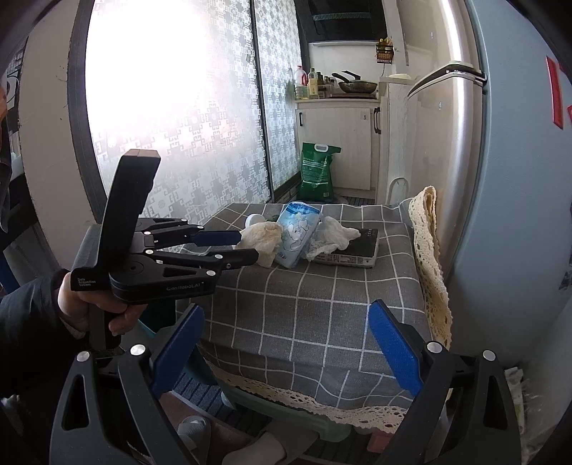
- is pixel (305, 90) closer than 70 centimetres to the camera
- No.
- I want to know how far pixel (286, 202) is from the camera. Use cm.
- 145.2 centimetres.
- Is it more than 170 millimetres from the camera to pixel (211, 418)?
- Yes.
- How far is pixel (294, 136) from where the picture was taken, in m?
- 1.538 metres.
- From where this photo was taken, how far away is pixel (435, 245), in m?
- 0.211 metres.
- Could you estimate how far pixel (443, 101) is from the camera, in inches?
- 6.3 inches.
